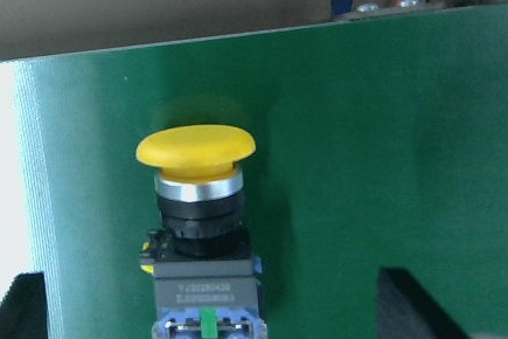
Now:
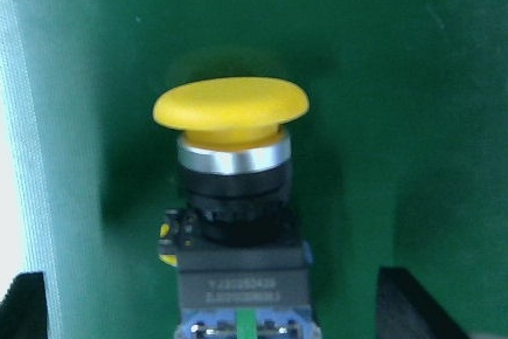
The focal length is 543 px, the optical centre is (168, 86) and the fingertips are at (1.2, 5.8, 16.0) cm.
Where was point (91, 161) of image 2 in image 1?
[88, 191]
